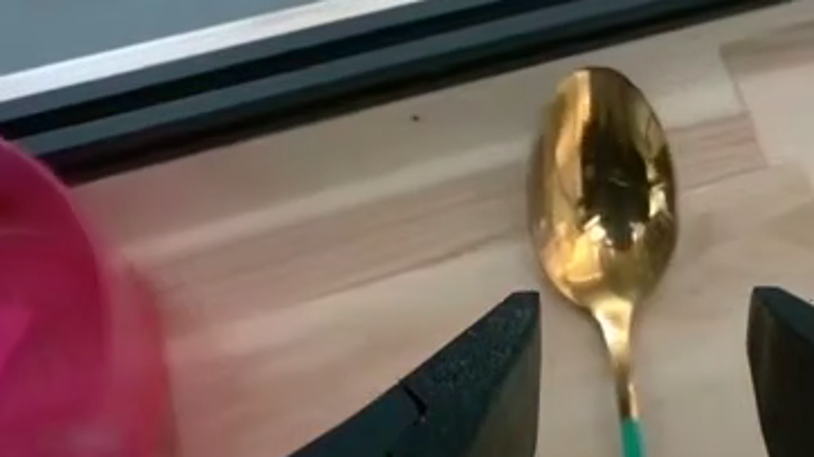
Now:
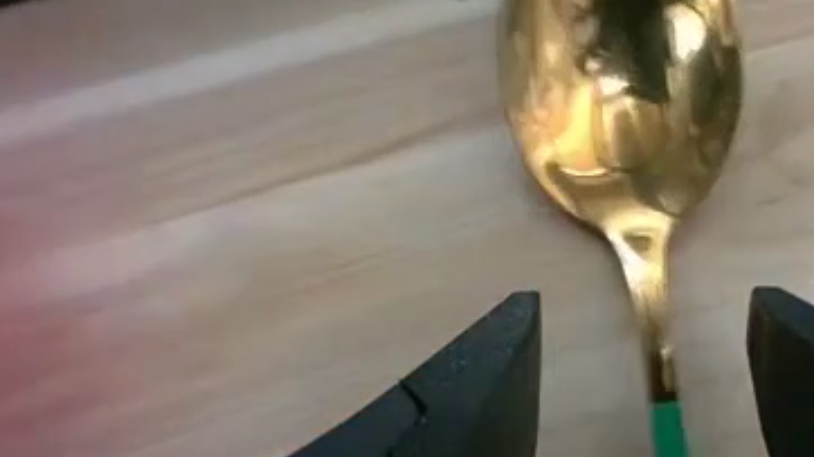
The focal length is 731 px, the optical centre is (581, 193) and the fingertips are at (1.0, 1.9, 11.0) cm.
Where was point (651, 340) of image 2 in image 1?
[622, 379]
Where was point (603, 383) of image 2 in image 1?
[591, 410]
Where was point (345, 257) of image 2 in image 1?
[426, 327]
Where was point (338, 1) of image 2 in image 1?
[416, 153]
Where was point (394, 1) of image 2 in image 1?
[452, 154]
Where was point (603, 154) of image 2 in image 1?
[592, 265]
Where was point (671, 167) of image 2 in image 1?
[632, 274]
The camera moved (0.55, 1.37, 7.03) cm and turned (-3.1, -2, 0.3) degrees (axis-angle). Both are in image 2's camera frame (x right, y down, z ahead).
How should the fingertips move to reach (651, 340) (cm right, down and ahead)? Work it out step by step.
Match in image 1: (622, 379)
Lens distortion: small
With the camera's turn undone = (622, 379) rotated by (3.1, 2, -0.3) degrees = (648, 338)
Parallax in x = 648 - 651 = -3 px, too small to triangulate
Estimated depth ≈ 11.3 cm
Right of the camera = (x - centre x) * depth / focal length = (651 - 581) * 11.3 / 731 = 1.1 cm
Down from the camera = (y - centre y) * depth / focal length = (340 - 193) * 11.3 / 731 = 2.3 cm
Offset = (right, down, depth) - fingertips = (1.1, 2.3, 11.3) - (1.0, 1.9, 11.0) = (0.1, 0.4, 0.3) cm
Is that point where the fingertips would close? yes
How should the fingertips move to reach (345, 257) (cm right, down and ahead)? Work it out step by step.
Match in image 1: (426, 327)
Lens distortion: small
With the camera's turn undone = (426, 327) rotated by (3.1, 2, -0.3) degrees = (454, 286)
Parallax in x = 454 - 345 = 109 px
Pixels from centre = 454 - 581 = -127 px
Depth = (focal length * move right - pixels from centre * move ahead) / parallax = (731 * 0.55 - (-127) * 7.03) / 109 = (402.05 - (-892.81)) / 109 = 1294.86 / 109 = 11.9 cm
Right of the camera = (x - centre x) * depth / focal length = (345 - 581) * 11.9 / 731 = -3.8 cm
Down from the camera = (y - centre y) * depth / focal length = (257 - 193) * 11.9 / 731 = 1.0 cm
Offset = (right, down, depth) - fingertips = (-3.8, 1.0, 11.9) - (1.0, 1.9, 11.0) = (-4.8, -0.9, 0.9) cm
Is that point where the fingertips would close? maybe
